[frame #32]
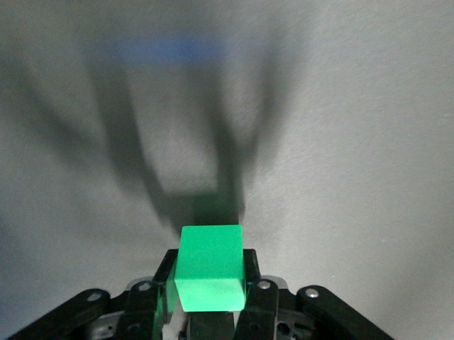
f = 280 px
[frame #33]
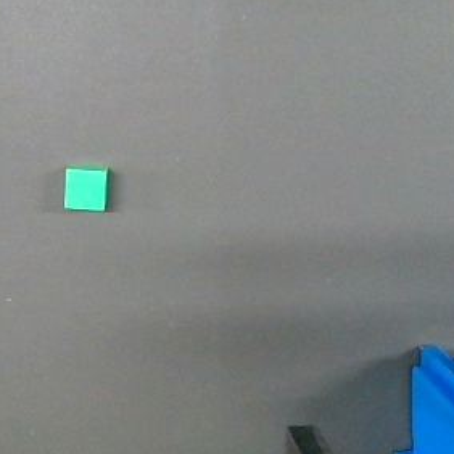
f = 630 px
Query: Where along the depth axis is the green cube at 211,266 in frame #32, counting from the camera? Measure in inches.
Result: 5
